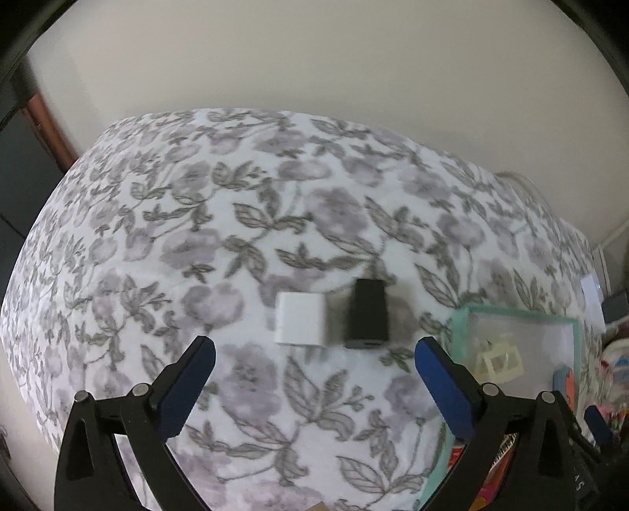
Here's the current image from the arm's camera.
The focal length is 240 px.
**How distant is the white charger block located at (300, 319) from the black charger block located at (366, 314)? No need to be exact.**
2 in or so.

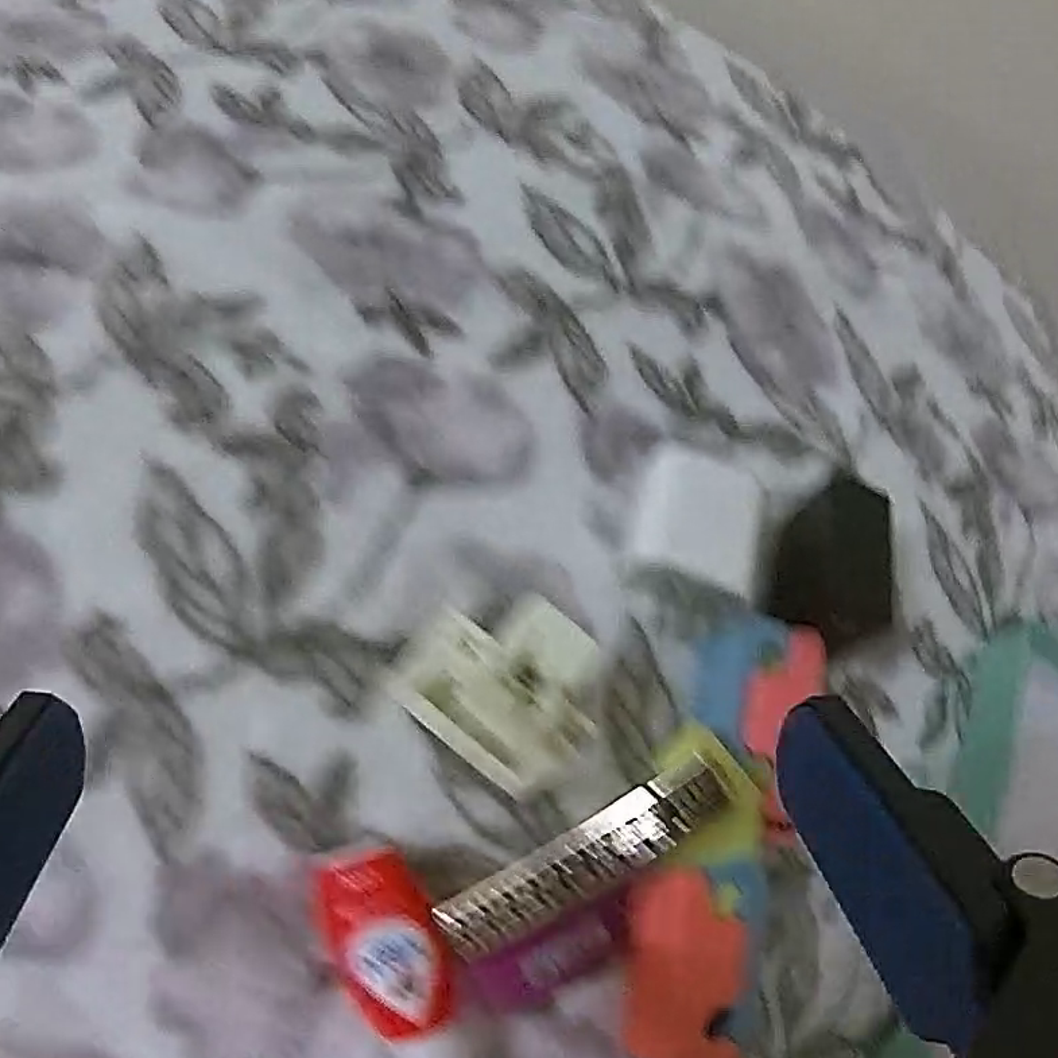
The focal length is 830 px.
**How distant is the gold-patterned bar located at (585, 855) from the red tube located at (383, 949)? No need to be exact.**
2 in or so.

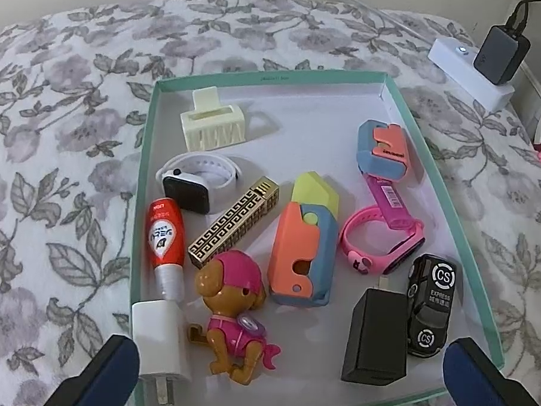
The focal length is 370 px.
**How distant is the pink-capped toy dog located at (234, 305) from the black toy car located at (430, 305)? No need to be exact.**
5 in or so.

